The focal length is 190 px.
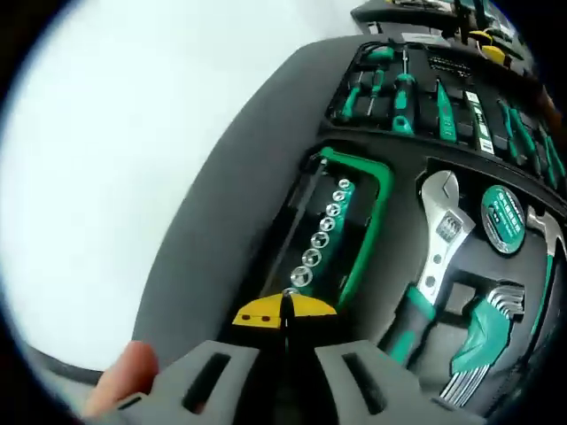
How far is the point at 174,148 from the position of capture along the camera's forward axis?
306mm

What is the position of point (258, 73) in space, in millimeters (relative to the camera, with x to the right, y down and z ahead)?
(-74, -354, 378)

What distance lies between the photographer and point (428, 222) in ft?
0.337

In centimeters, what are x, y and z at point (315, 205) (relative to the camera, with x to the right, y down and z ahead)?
(2.4, -0.5, 15.4)

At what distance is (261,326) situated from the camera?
72mm

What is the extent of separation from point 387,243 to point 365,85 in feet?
0.676

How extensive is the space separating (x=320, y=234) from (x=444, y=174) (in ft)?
0.370

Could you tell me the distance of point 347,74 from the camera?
8.52 inches

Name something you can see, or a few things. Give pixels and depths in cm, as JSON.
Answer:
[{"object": "green-edged tray", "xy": [377, 208], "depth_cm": 12.7}, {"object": "toolbox", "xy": [230, 221], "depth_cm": 21.2}, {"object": "adjustable wrench", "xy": [438, 243], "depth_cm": 9.4}]

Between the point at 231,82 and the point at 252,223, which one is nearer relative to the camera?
the point at 252,223

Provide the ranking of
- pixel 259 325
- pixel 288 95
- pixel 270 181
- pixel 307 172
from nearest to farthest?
pixel 259 325
pixel 307 172
pixel 270 181
pixel 288 95

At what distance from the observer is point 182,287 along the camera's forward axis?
0.219m

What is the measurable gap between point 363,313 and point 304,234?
7.7 cm

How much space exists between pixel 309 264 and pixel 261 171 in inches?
5.15

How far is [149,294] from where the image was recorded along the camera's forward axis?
0.284 m

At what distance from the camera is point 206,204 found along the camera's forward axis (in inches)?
10.56

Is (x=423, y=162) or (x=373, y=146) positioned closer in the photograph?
(x=423, y=162)

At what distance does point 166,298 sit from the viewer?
9.32 inches
